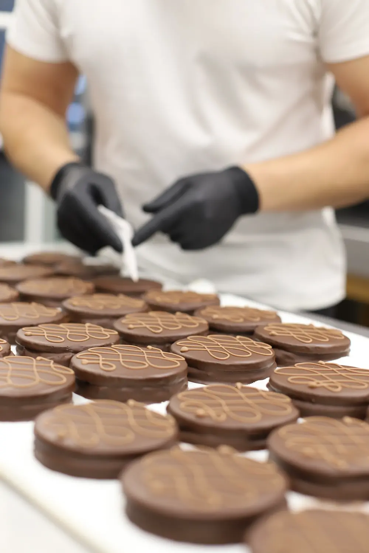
the black latex glove at (200, 208) width (real)	0.1 m
d(the white piping bag at (126, 242), the black latex glove at (200, 208))	0.1 m
depth at the white piping bag	1.3 m
